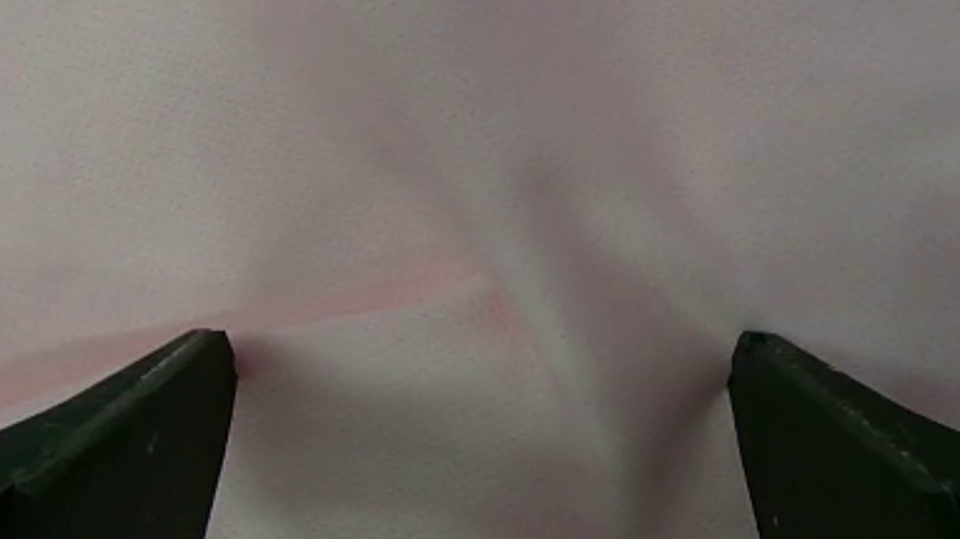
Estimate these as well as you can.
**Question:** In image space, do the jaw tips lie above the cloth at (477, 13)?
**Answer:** No.

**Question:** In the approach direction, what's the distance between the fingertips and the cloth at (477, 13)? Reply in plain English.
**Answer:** The axial distance from the jaws to the cloth at (477, 13) is 3.7 cm.

